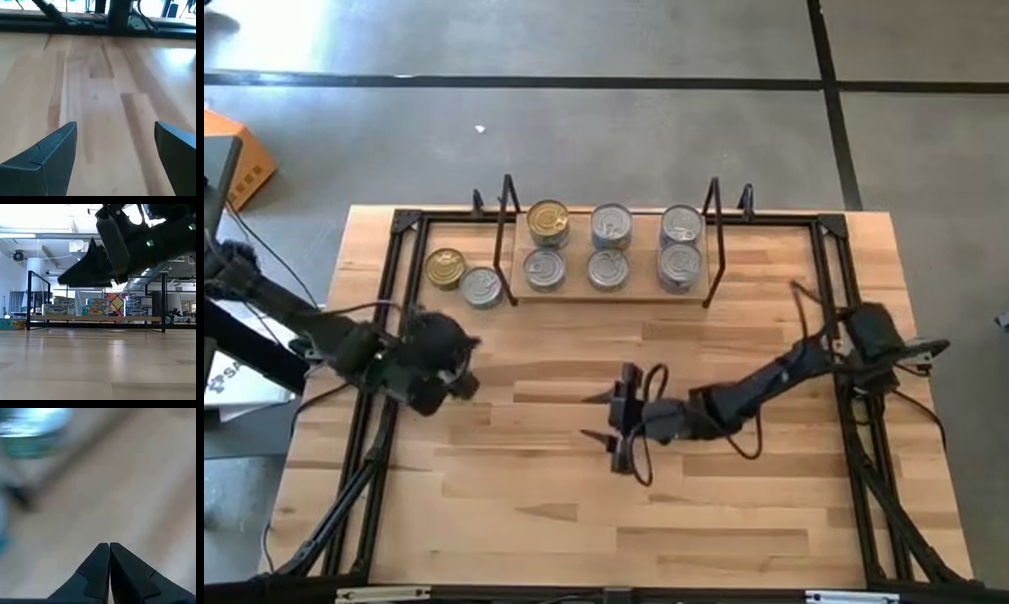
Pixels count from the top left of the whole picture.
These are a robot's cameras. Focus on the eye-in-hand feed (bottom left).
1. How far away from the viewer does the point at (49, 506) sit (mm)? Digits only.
274
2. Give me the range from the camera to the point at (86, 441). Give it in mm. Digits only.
334
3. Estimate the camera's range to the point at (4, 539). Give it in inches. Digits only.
9.7
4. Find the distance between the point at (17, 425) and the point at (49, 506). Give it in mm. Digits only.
114
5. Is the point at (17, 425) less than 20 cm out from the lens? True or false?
False.
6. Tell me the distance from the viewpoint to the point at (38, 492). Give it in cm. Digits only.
28.6
